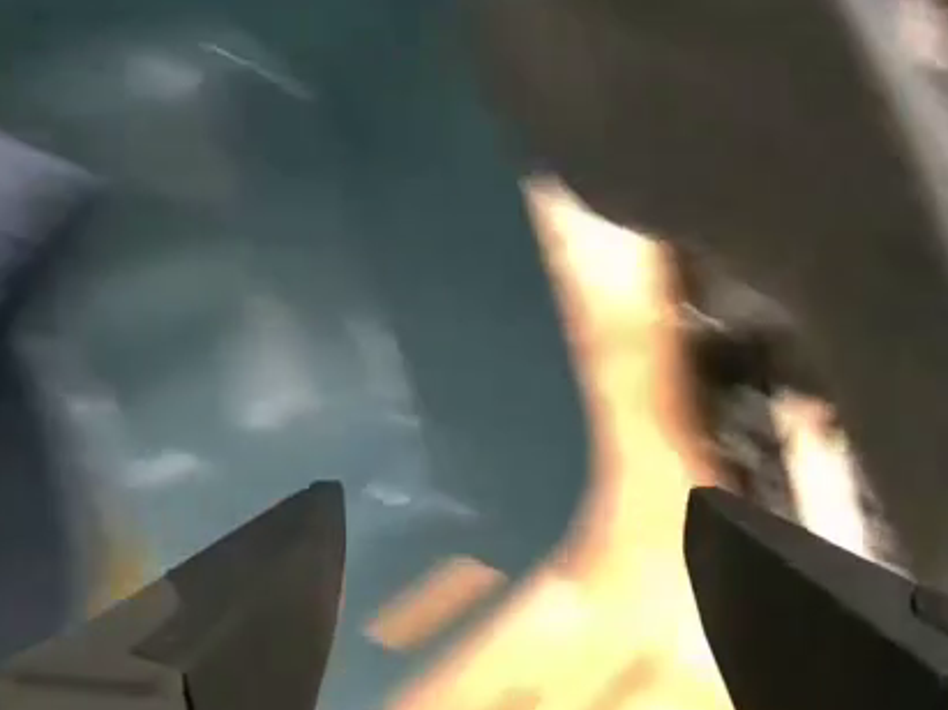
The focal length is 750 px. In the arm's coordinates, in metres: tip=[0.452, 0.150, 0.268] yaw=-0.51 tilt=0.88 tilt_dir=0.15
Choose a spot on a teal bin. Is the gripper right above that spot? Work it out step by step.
Teal bin: pixel (298, 319)
Going straight down, the gripper lands at: (115, 514)
Offset right in the picture ≈ 0.102 m
Offset up in the picture ≈ 0.092 m
Picture right, in the arm's axes = (cos(yaw), sin(yaw)) = (cos(-0.51), sin(-0.51)) = (0.873, -0.488)
Picture up, in the arm's axes = (-sin(yaw), cos(yaw)) = (0.488, 0.873)
Move = offset right · picture right + offset up · picture up = 0.102 · (0.873, -0.488) + 0.092 · (0.488, 0.873) = (0.134, 0.031) m
Target = tip + move = (0.452, 0.150) + (0.134, 0.031) = (0.586, 0.181) m
Distance to move = √(0.134² + 0.031²) = 0.138 m
Lined up (within 0.02 m)? 0.138 ≥ 0.02, so no
